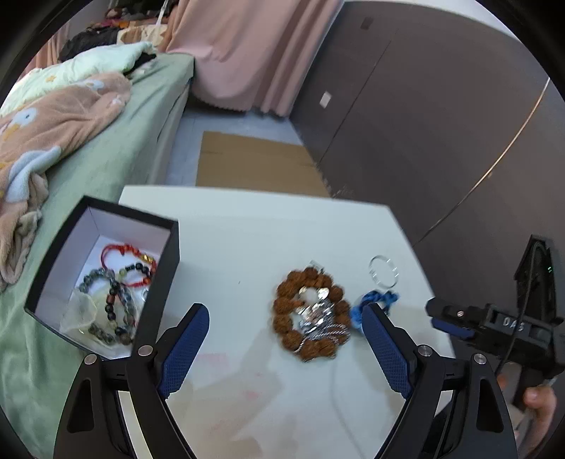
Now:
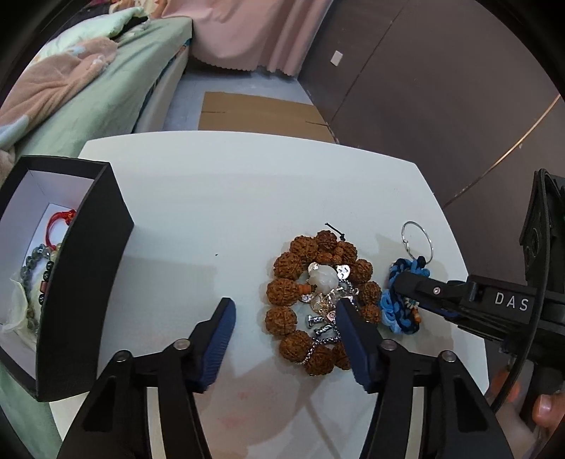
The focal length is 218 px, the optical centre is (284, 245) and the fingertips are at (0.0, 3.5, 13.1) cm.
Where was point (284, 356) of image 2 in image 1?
[285, 346]
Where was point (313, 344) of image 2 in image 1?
[303, 338]
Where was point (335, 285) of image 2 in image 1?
[317, 301]
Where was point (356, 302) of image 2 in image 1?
[333, 313]
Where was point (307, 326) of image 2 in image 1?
[299, 328]
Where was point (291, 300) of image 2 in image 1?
[288, 310]
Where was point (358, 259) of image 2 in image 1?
[334, 285]
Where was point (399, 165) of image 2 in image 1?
[373, 213]
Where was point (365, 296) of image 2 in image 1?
[339, 308]
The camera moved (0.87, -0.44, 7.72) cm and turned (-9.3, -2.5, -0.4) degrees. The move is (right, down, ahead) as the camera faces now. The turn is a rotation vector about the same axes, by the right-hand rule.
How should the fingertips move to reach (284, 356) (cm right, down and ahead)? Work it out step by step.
Same point in image 1: (285, 346)
Lens distortion: small
Without the rotation = (285, 346) rotated by (9.3, 2.5, 0.4) degrees = (294, 306)
Disparity in y = 306 - 356 = -50 px
Pixels from centre = 306 - 245 = 61 px
Depth = (focal length · move down - pixels from centre · move ahead) / disparity = (218 · (-0.44) - 61 · 7.72) / (-50) = (-95.92 - 470.92) / (-50) = -566.84 / (-50) = 11.3 cm
Right of the camera ≈ 0.0 cm
Down from the camera ≈ 6.3 cm
From the fingertips = (right, down, depth) - fingertips = (0.0, 6.3, 11.3) - (0.0, 3.5, 13.1) = (0.0, 2.8, -1.8) cm
Is that point where the fingertips would close? no
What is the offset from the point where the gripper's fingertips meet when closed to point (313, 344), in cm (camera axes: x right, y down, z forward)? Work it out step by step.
Same point in image 1: (303, 338)
Lens distortion: small
Without the rotation = (303, 338) rotated by (9.3, 2.5, 0.4) degrees = (311, 299)
Disparity in y = 299 - 344 = -45 px
Pixels from centre = 299 - 245 = 54 px
Depth = (focal length · move down - pixels from centre · move ahead) / disparity = (218 · (-0.44) - 54 · 7.72) / (-45) = (-95.92 - 416.88) / (-45) = -512.8 / (-45) = 11.4 cm
Right of the camera ≈ 1.6 cm
Down from the camera ≈ 5.6 cm
From the fingertips = (right, down, depth) - fingertips = (1.6, 5.6, 11.4) - (0.0, 3.5, 13.1) = (1.6, 2.1, -1.7) cm
Is that point where the fingertips would close? maybe
